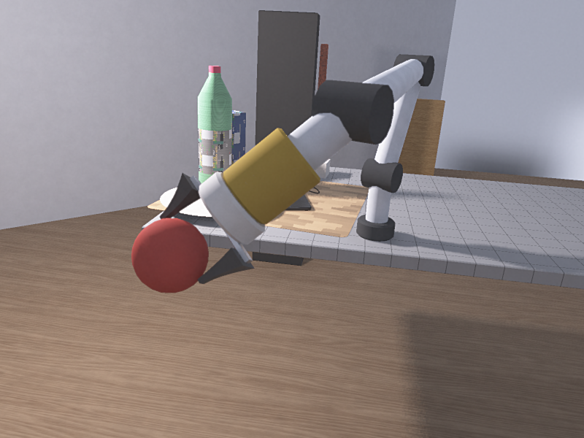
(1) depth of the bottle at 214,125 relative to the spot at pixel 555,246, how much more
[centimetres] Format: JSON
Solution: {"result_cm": 20.7}
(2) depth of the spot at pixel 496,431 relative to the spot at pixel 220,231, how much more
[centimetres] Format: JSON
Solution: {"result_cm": 67.1}
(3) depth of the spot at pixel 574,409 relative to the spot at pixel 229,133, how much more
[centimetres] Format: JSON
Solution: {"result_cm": 53.5}
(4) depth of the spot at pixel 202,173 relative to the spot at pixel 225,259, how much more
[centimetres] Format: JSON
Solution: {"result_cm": 74.7}
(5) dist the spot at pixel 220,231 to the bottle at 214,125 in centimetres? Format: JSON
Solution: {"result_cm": 35.3}
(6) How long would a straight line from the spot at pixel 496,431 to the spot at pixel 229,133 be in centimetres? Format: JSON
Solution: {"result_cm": 137.2}
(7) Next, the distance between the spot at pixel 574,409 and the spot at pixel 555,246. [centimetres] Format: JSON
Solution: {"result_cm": 114.2}
